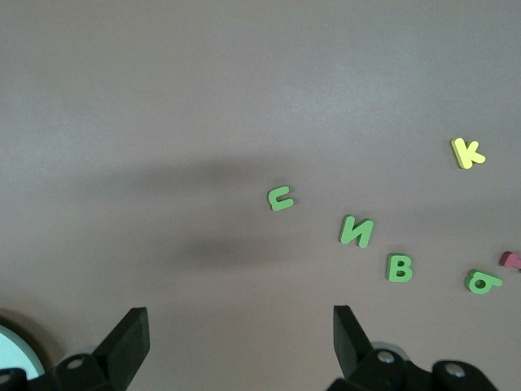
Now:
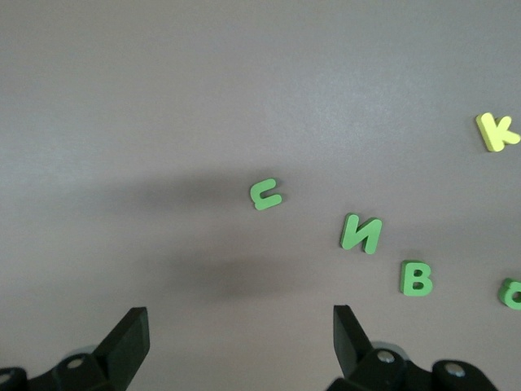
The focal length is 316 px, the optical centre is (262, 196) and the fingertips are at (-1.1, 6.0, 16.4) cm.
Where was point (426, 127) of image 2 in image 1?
[411, 147]
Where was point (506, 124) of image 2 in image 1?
[474, 147]
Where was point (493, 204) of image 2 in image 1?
[463, 210]
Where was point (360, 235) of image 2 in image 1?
[355, 232]
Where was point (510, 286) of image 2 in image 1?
[473, 275]
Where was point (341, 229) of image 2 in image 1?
[340, 227]
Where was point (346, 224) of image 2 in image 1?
[344, 223]
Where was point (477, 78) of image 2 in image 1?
[453, 109]
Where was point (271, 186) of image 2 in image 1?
[285, 192]
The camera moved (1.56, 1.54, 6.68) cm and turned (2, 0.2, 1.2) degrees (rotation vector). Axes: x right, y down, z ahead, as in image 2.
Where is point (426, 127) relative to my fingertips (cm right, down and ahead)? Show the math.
Match in image 1: (411, 147)
Lens distortion: small
Without the rotation = (411, 147) rotated by (-2, -0.2, -1.2) degrees = (408, 155)
Disparity in y = 155 - 127 = 28 px
Pixels from centre = 155 - 196 = -41 px
Depth = (focal length * move down - pixels from centre * move ahead) / disparity = (316 * 1.54 - (-41) * 6.68) / 28 = (486.64 - (-273.88)) / 28 = 760.52 / 28 = 27.2 cm
Right of the camera: about 14.3 cm
Down from the camera: about -6.0 cm
From the fingertips = (right, down, depth) - fingertips = (14.3, -6.0, 27.2) - (-1.1, 6.0, 16.4) = (15.4, -12.0, 10.8) cm
Would closing now pinch that exact spot? no
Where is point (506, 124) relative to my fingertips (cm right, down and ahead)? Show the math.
Match in image 1: (474, 147)
Lens distortion: small
Without the rotation = (474, 147) rotated by (-2, -0.2, -1.2) degrees = (470, 154)
Disparity in x = 470 - 506 = -36 px
Pixels from centre = 470 - 262 = 208 px
Depth = (focal length * move right - pixels from centre * move ahead) / disparity = (316 * 1.56 - 208 * 6.68) / (-36) = (492.96 - 1389.44) / (-36) = -896.48 / (-36) = 24.9 cm
Right of the camera: about 19.5 cm
Down from the camera: about -5.8 cm
From the fingertips = (right, down, depth) - fingertips = (19.5, -5.8, 24.9) - (-1.1, 6.0, 16.4) = (20.6, -11.8, 8.5) cm
Would closing now pinch that exact spot? no
